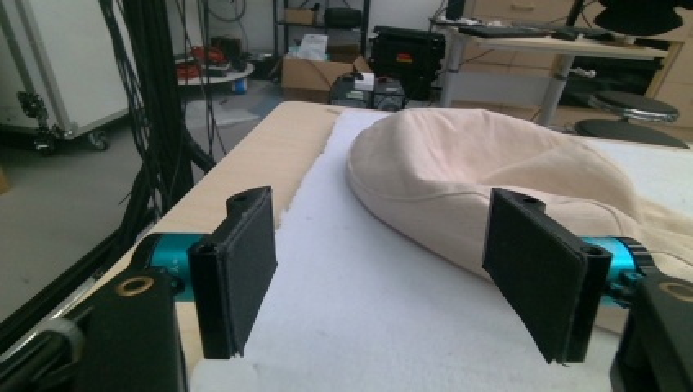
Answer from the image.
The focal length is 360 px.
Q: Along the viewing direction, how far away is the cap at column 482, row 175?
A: 28.3 cm
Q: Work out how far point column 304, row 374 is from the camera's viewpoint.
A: 14.7 cm
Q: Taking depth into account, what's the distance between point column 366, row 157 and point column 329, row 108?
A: 26.8 cm
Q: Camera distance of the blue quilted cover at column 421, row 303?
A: not in the image
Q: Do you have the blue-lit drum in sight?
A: no
